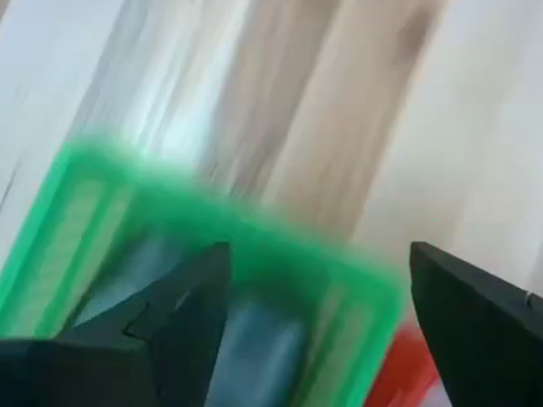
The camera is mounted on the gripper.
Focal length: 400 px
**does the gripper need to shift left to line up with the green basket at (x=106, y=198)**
Yep.

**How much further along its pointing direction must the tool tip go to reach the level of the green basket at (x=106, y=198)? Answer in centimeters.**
1.8 cm.

